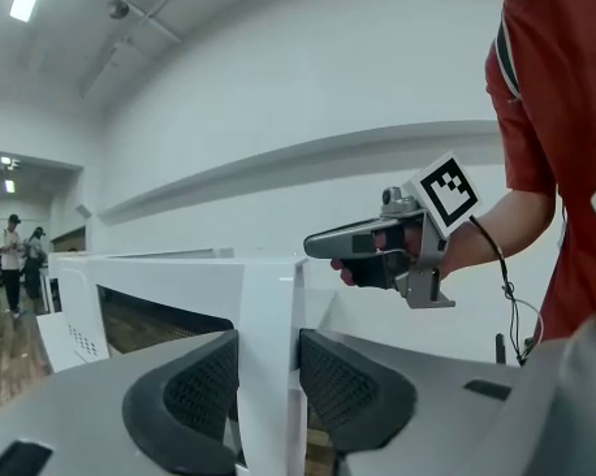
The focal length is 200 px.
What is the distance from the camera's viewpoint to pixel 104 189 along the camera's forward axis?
1561 mm

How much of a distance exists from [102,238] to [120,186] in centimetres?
95.9

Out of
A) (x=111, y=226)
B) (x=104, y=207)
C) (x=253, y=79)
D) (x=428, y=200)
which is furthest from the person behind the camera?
(x=111, y=226)

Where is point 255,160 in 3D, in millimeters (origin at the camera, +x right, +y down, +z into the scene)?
(-227, -431, 1025)

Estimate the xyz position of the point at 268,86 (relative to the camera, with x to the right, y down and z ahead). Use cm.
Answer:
(-14.1, -85.7, 93.5)

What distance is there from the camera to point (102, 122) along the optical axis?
5.341ft

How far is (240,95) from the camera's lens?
0.99 meters

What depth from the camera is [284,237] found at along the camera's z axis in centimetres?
108.7

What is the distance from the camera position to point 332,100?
83.5 cm

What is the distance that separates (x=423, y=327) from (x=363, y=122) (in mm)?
1008

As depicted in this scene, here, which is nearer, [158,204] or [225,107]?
[225,107]

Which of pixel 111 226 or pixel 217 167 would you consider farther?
pixel 111 226

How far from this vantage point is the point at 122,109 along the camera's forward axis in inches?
58.71

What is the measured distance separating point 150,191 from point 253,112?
1019mm

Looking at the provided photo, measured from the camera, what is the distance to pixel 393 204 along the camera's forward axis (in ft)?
0.71

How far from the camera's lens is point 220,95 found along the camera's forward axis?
1039mm

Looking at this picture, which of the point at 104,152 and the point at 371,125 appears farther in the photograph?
the point at 104,152

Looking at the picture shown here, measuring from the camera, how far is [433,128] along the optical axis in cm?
75.6

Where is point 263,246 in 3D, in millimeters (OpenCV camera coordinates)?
(-199, 50, 1127)

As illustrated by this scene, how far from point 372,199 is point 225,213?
0.88 meters

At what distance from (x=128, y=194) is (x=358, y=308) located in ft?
6.62

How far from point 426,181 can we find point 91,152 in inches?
126.31

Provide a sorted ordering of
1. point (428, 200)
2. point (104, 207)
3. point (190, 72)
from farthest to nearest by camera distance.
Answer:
point (104, 207), point (190, 72), point (428, 200)
